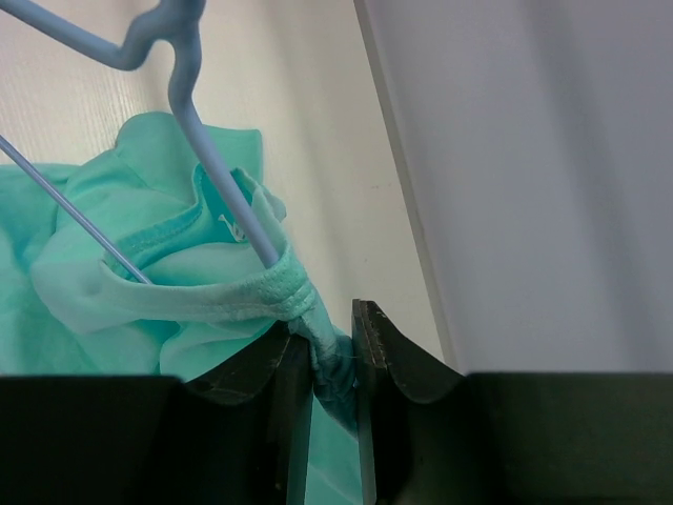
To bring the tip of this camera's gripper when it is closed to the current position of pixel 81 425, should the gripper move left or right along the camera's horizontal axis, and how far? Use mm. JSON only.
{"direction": "left", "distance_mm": 19}

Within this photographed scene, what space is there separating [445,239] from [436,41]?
260 mm

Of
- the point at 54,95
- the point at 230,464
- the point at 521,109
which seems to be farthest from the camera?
the point at 521,109

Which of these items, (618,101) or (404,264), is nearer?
(618,101)

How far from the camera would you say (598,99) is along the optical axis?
1.306 feet

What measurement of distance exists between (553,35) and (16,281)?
54.4cm

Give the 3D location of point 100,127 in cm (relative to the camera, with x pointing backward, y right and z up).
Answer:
(-38.8, -22.0, 11.6)

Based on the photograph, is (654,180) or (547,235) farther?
(547,235)

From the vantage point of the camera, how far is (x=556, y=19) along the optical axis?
41.4 cm

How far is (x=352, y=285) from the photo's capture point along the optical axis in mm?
519

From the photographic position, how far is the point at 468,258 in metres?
0.558

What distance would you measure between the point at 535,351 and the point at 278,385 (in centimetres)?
51.3

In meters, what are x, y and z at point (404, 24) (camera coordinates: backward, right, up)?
(-0.564, 0.098, 0.310)

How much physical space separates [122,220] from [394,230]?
336mm

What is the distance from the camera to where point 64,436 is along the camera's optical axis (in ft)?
0.101

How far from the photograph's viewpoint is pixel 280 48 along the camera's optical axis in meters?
0.506

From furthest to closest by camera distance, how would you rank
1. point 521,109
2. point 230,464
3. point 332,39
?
point 332,39, point 521,109, point 230,464

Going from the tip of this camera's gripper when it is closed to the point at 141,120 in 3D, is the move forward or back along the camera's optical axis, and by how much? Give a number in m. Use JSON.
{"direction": "forward", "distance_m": 0.249}

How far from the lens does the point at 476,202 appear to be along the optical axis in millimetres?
530

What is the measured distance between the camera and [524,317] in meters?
0.509

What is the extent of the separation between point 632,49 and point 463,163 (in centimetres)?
20.5

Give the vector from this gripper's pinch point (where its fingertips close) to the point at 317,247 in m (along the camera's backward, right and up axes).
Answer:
(-0.350, -0.019, 0.024)

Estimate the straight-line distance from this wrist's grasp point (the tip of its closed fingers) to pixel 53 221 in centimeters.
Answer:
32.2

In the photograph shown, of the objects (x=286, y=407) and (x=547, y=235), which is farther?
(x=547, y=235)

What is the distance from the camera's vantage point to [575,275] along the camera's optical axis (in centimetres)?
44.9

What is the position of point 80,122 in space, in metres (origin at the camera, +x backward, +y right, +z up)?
(-0.379, -0.234, 0.119)

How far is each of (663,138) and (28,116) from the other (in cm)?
56.1
